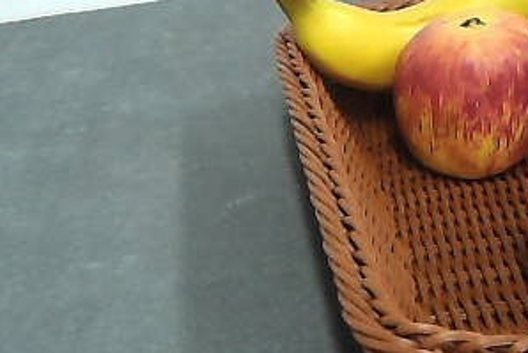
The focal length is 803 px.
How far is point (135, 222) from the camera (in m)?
0.40
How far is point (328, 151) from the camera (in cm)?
30.9
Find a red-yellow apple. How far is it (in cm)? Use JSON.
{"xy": [471, 94], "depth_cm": 34.1}
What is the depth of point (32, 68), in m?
0.61
